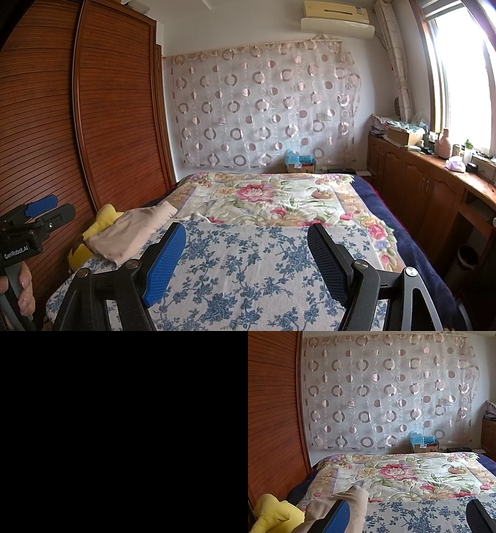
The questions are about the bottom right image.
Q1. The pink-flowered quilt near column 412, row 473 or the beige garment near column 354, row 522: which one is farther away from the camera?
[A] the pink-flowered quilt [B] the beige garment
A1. A

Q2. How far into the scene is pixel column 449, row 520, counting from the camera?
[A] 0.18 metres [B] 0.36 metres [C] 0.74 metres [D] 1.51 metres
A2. B

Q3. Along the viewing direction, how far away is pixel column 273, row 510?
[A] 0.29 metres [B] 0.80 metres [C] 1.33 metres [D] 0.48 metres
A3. D

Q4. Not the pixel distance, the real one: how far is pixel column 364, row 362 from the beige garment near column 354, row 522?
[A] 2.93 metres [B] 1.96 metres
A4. B

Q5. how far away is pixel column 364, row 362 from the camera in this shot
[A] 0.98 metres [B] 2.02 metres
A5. B

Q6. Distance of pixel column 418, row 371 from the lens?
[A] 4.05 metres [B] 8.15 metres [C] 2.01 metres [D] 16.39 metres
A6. C

